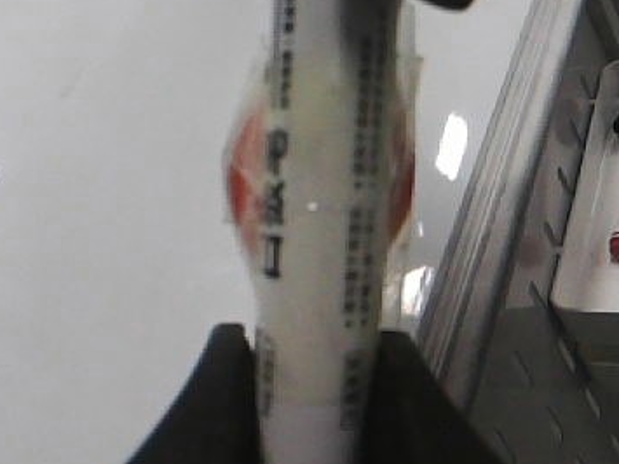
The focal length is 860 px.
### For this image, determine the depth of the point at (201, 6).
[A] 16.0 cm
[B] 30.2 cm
B

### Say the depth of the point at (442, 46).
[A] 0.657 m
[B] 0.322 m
B

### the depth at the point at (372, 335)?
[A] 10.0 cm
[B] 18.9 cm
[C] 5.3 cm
A

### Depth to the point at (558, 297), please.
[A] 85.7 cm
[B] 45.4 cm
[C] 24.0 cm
B

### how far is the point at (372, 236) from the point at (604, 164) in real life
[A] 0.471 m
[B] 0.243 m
A

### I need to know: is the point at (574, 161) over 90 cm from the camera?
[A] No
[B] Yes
A

